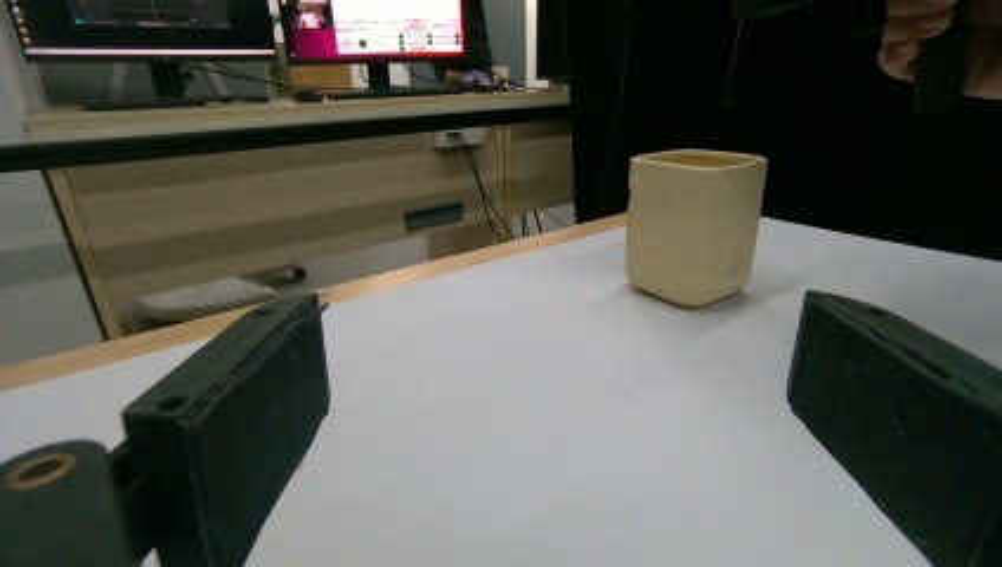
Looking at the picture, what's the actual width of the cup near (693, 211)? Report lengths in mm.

98 millimeters

